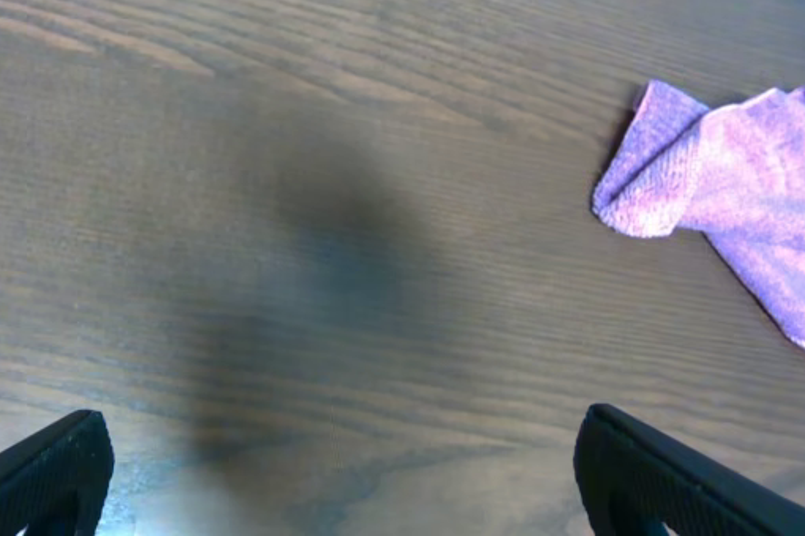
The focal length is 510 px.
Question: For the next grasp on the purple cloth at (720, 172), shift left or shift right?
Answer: right

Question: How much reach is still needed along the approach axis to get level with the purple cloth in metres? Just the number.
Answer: 0.246

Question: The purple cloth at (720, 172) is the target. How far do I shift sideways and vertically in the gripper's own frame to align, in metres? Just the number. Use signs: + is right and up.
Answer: [0.249, -0.025]

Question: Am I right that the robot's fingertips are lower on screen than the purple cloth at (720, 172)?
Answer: yes

